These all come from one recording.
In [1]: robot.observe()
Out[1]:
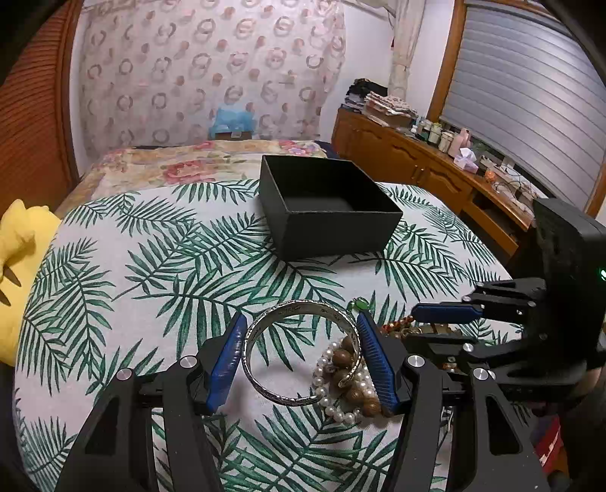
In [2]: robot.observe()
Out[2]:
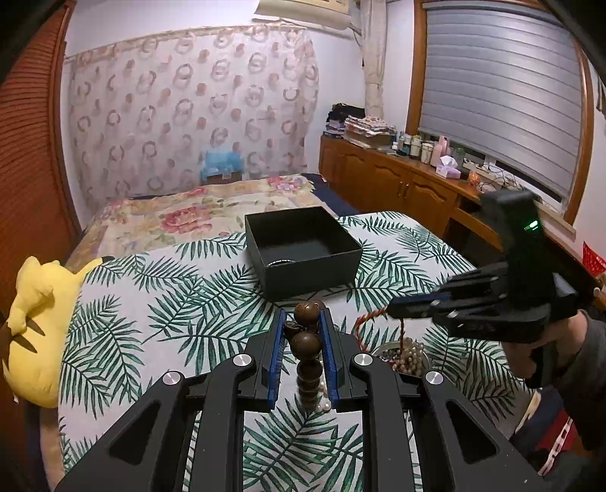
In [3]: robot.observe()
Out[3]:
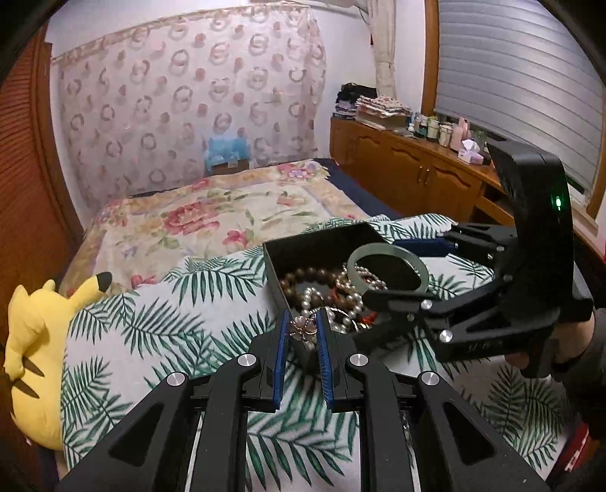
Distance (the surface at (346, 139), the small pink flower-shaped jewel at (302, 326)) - 82 inches
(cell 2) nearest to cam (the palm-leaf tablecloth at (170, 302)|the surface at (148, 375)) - The surface at (148, 375)
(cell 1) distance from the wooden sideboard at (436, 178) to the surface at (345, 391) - 56 inches
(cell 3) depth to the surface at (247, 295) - 10 inches
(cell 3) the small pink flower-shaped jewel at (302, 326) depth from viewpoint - 5 inches
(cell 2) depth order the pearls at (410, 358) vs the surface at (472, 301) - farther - The pearls at (410, 358)
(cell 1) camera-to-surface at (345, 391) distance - 6 inches
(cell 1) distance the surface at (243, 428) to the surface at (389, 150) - 70 inches
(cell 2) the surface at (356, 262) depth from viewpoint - 12 inches
